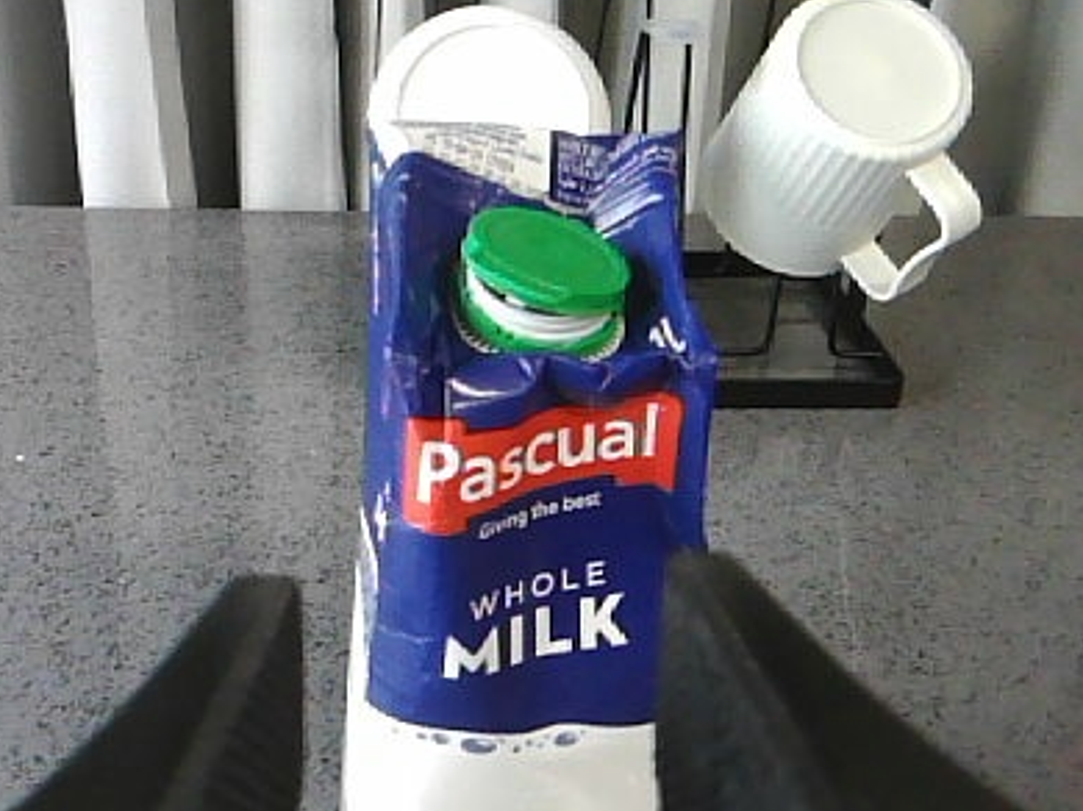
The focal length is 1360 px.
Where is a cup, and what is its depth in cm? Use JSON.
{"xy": [856, 95], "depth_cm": 49.2}
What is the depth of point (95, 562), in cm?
45.6
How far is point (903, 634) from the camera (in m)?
0.447
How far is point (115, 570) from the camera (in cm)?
45.4
